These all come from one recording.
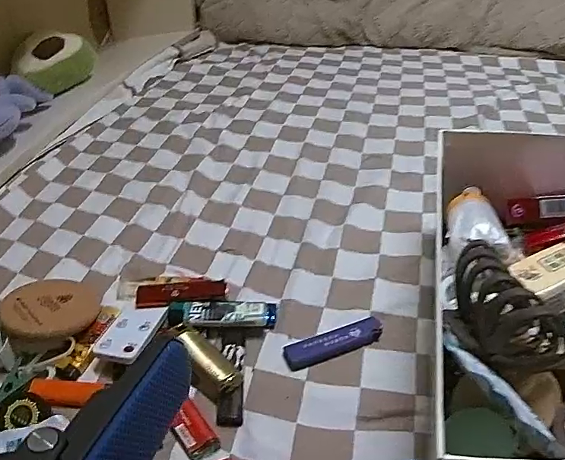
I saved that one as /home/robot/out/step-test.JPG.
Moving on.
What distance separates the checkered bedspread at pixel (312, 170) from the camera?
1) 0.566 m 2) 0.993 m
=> 1) 0.566 m
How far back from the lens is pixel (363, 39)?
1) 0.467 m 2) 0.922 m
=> 2) 0.922 m
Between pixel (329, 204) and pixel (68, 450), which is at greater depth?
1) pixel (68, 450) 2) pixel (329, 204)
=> 2) pixel (329, 204)
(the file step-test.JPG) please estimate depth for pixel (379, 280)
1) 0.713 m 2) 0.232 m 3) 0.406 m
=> 3) 0.406 m
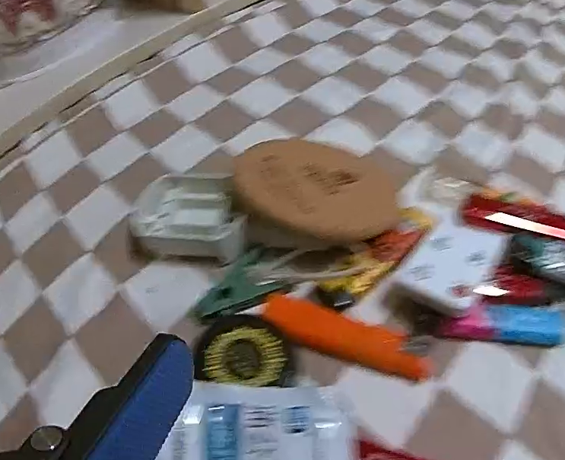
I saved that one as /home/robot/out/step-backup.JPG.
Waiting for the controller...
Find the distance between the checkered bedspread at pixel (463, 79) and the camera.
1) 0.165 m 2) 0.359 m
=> 2) 0.359 m
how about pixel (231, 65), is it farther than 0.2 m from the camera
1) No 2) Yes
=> 2) Yes
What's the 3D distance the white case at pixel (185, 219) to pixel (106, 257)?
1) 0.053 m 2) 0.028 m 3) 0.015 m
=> 1) 0.053 m
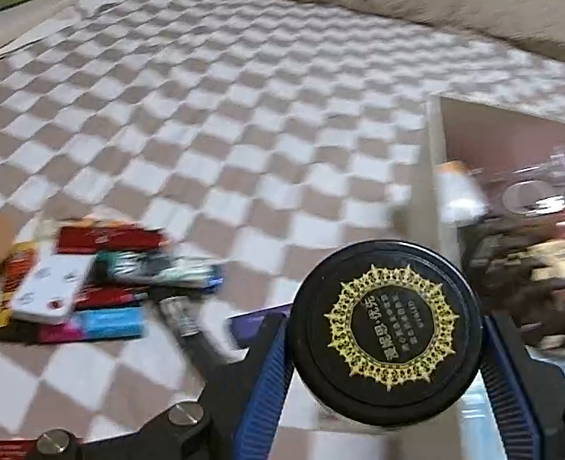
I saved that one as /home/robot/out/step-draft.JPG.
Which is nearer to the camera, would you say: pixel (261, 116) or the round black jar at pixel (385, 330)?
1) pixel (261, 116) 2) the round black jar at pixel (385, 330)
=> 2) the round black jar at pixel (385, 330)
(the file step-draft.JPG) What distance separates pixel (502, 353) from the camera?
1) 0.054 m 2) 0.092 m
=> 2) 0.092 m
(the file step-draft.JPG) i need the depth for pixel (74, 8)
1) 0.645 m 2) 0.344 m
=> 1) 0.645 m
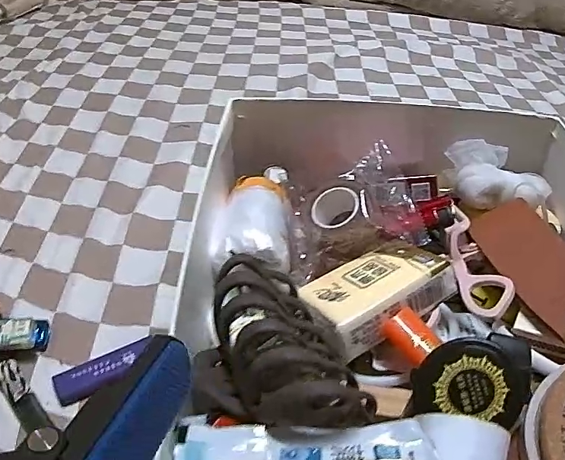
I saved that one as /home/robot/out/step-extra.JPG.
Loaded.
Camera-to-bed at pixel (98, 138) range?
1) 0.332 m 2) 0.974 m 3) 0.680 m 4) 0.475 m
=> 4) 0.475 m
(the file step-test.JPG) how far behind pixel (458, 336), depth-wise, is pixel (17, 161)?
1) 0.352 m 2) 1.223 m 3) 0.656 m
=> 1) 0.352 m
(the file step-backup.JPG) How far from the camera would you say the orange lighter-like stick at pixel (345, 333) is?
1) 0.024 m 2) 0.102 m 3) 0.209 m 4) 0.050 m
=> 3) 0.209 m
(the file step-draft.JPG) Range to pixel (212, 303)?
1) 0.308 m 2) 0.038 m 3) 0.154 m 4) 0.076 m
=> 1) 0.308 m
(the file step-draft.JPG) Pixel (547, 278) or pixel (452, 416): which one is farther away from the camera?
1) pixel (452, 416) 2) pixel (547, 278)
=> 2) pixel (547, 278)
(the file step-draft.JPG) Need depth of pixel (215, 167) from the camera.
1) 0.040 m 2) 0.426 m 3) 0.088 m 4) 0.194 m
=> 2) 0.426 m
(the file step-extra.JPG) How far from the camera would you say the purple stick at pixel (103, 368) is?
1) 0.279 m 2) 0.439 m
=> 1) 0.279 m
